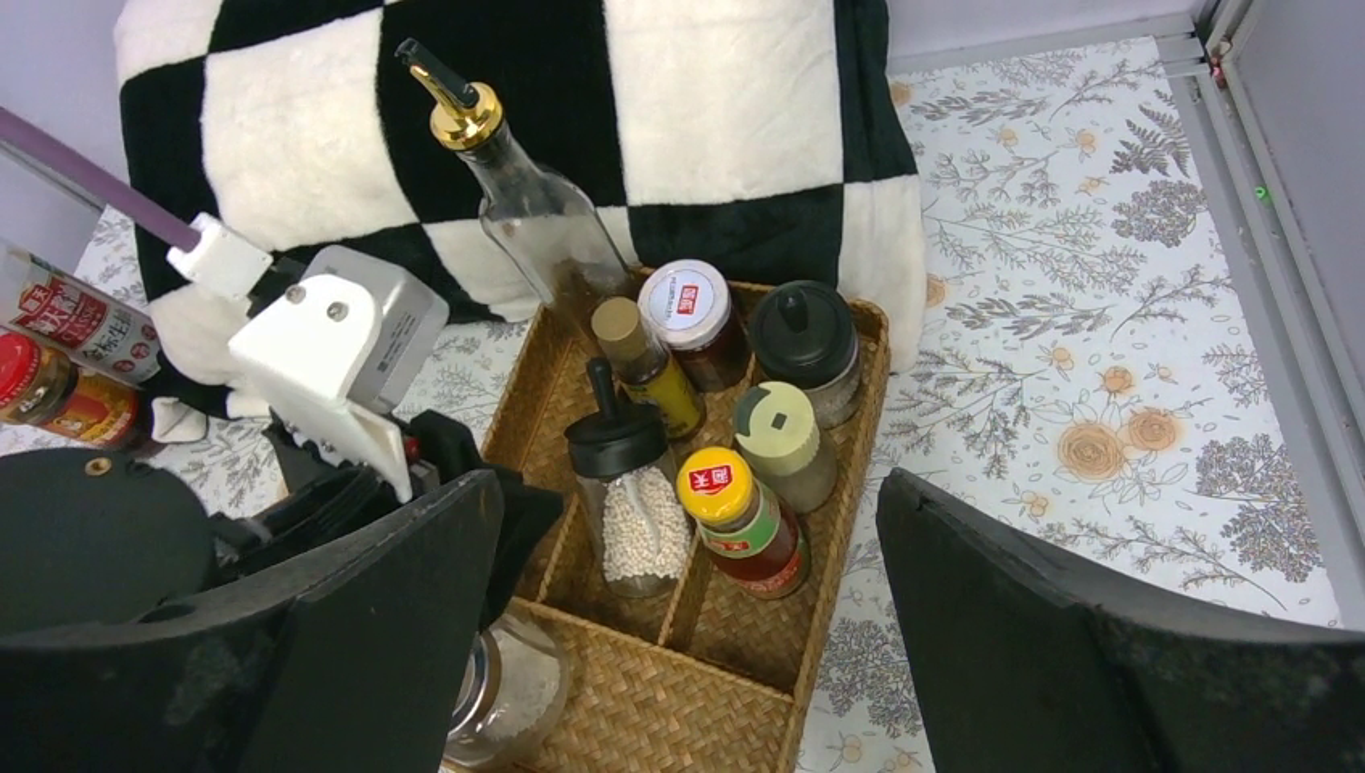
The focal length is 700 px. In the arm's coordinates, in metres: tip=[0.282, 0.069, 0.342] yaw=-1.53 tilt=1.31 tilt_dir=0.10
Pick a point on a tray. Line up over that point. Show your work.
Tray: pixel (713, 632)
Where the gripper would land: (810, 635)
Error right in the image ≈ -0.064 m
Error up in the image ≈ 0.004 m
Image right, in the arm's axes = (cos(yaw), sin(yaw)) = (cos(-1.53), sin(-1.53)) = (0.041, -0.999)
Image up, in the arm's axes = (-sin(yaw), cos(yaw)) = (0.999, 0.041)
Move = error right × image right + error up × image up = -0.064 × (0.041, -0.999) + 0.004 × (0.999, 0.041) = (0.001, 0.064) m
Goal = tip + move = (0.282, 0.069) + (0.001, 0.064) = (0.283, 0.133) m
Distance to move = √(0.001² + 0.064²) = 0.064 m
Lined up before moving (within 0.02 m)? 0.064 ≥ 0.02, so no
